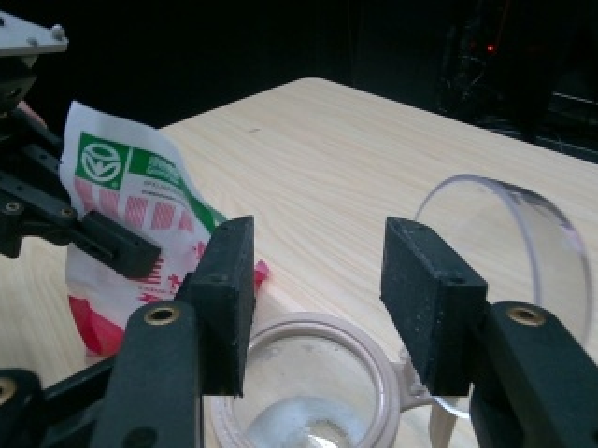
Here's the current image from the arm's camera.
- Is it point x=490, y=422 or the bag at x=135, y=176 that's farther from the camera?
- The bag at x=135, y=176.
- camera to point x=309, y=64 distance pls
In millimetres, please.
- Roughly 1657 millimetres.
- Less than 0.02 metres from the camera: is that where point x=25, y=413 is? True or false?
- False.
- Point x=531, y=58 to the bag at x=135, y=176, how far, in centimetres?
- Roughly 186.4 centimetres.
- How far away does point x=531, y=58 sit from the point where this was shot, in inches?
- Roughly 64.0 inches.
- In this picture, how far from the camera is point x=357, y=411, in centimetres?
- Roughly 17.3 centimetres.
